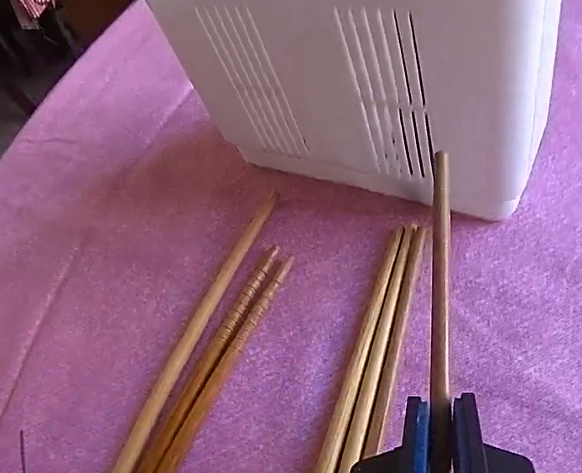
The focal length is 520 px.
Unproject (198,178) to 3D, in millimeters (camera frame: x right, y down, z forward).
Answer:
(-47, -29, 256)

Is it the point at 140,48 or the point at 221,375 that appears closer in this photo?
the point at 221,375

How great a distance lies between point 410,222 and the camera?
20.2cm

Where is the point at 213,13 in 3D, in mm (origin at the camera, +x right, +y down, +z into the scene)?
(-29, -73, 159)

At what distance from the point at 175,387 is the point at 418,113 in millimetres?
136

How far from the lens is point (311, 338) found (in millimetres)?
189

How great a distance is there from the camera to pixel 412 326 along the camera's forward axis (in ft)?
0.583

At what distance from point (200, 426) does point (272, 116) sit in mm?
120

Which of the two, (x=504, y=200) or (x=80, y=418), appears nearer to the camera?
(x=504, y=200)

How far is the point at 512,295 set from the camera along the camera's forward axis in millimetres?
171

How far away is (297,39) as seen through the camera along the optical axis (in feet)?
0.501

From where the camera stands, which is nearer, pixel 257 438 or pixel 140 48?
pixel 257 438

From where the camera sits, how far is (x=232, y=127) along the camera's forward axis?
0.723ft

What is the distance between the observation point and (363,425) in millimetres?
163

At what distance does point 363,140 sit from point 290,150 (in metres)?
0.039

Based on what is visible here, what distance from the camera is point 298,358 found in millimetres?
186

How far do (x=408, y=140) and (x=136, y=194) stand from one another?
0.156 meters

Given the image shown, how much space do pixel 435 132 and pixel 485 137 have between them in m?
0.016

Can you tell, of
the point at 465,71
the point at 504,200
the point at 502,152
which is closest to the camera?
the point at 465,71

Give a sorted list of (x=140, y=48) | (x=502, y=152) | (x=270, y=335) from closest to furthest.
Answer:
(x=502, y=152) → (x=270, y=335) → (x=140, y=48)

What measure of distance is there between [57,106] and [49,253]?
144 mm

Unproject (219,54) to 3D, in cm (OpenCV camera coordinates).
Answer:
(-2.8, -6.5, 17.8)

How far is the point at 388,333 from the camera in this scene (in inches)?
7.02
